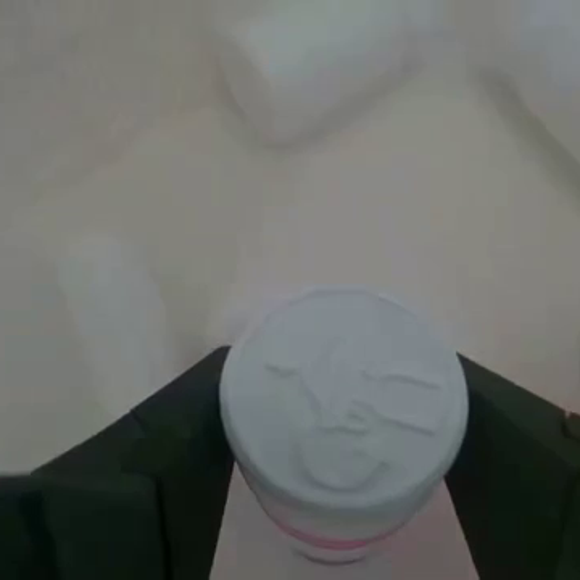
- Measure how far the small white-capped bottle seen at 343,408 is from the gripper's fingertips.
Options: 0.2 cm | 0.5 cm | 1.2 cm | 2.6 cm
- 2.6 cm
